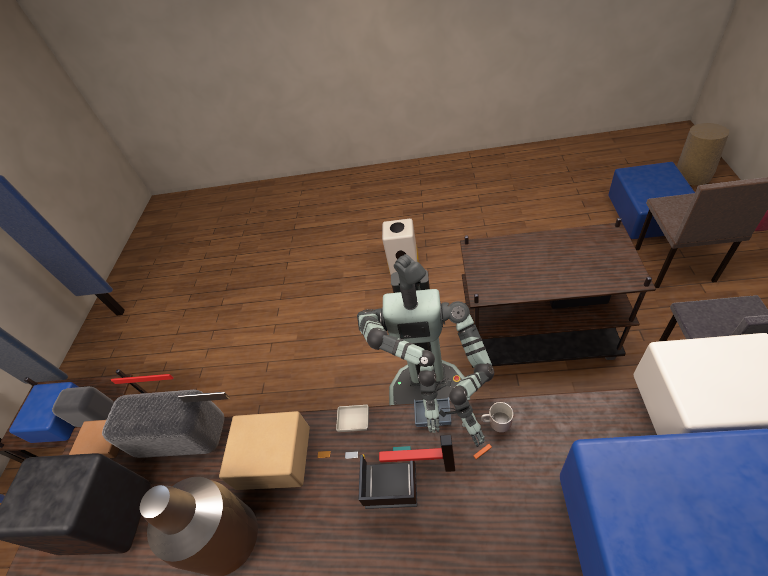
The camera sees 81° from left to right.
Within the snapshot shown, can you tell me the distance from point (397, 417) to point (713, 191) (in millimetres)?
2283

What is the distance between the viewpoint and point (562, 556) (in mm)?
1655

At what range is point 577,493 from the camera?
5.068 feet

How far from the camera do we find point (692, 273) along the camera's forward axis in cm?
339.6

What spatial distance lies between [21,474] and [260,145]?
380.5 cm

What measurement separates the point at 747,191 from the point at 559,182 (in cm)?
178.3

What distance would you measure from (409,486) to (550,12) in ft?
13.06

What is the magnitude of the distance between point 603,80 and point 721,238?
7.049 feet

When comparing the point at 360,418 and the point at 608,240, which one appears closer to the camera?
the point at 360,418

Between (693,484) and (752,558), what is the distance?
215 mm

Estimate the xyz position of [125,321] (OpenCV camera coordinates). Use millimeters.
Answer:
(-2346, 304, 4058)

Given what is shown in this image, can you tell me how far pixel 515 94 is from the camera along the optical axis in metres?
4.39

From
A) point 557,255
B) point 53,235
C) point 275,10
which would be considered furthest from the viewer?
point 275,10

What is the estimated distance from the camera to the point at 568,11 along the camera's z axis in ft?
12.58

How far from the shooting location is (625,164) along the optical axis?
4.32 meters

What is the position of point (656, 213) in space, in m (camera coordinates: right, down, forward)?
(1.937, -0.530, 3.179)

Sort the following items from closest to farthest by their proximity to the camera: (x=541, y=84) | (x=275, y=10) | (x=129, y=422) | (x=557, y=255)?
1. (x=129, y=422)
2. (x=557, y=255)
3. (x=275, y=10)
4. (x=541, y=84)

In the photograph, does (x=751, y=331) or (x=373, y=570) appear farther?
(x=751, y=331)

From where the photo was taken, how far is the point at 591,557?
1.45 m

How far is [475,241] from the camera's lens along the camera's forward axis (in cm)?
287.5

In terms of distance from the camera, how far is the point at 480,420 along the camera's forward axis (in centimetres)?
203.4

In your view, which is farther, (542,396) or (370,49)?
(370,49)

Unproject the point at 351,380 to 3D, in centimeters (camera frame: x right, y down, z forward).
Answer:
(-23.9, 67.9, 328.4)
